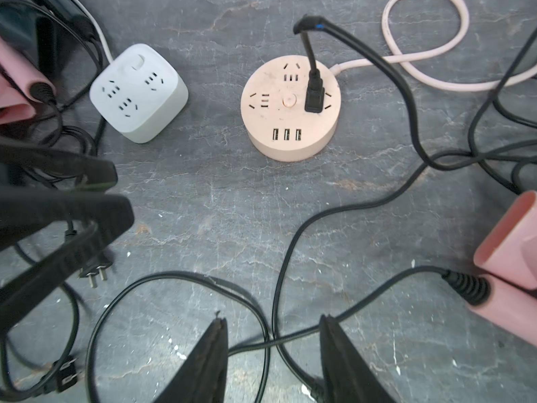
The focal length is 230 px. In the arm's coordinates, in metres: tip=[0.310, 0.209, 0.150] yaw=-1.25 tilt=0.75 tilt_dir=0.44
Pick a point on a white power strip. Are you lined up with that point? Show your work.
White power strip: at (138, 93)
Going straight down, the gripper lands at: (291, 293)
Gap right in the picture: about -0.176 m
Gap up in the picture: about 0.208 m
Picture right, in the arm's axes = (cos(yaw), sin(yaw)) = (cos(-1.25), sin(-1.25)) = (0.315, -0.949)
Picture up, in the arm's axes = (-sin(yaw), cos(yaw)) = (0.949, 0.315)
Move = gap right * picture right + gap up * picture up = -0.176 * (0.315, -0.949) + 0.208 * (0.949, 0.315) = (0.142, 0.233) m
New position = tip + move = (0.310, 0.209) + (0.142, 0.233) = (0.452, 0.442) m
Distance to move = sqrt(0.142^2 + 0.233^2) = 0.273 m
Lined up (within 0.02 m)? 0.273 >= 0.02, so no
